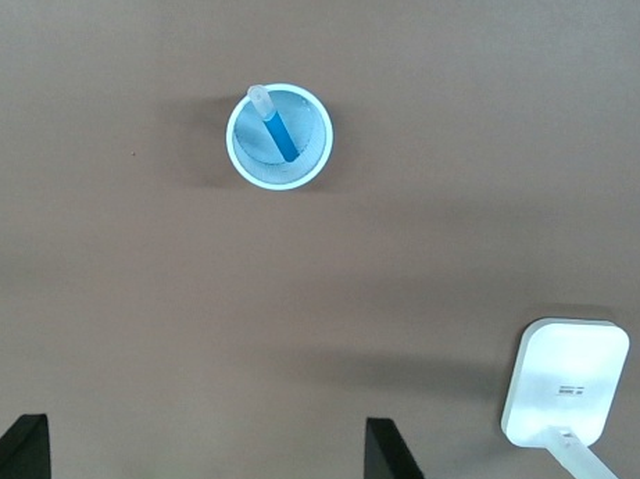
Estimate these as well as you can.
What's the vertical misalignment between the gripper heading and the sky blue marker at x=258, y=93, seen in the wrist cam?
[a] 0.141 meters down
[b] 0.141 meters up

[b] 0.141 meters up

Which way should the end effector shift to line up with the sky blue marker at x=258, y=93, left or right?
[a] right
[b] left

[a] right

How far forward must the end effector still travel before its fingertips draw even with the sky blue marker at x=258, y=93?
[a] 1.160 meters
[b] 0.575 meters
[c] 0.285 meters

[c] 0.285 meters

